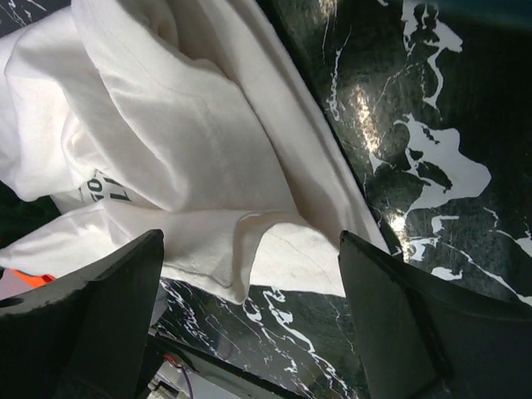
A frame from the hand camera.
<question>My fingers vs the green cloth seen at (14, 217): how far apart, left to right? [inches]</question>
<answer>Left by 11.8 in</answer>
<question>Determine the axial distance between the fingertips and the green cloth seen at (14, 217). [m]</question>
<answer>Around 0.171 m</answer>
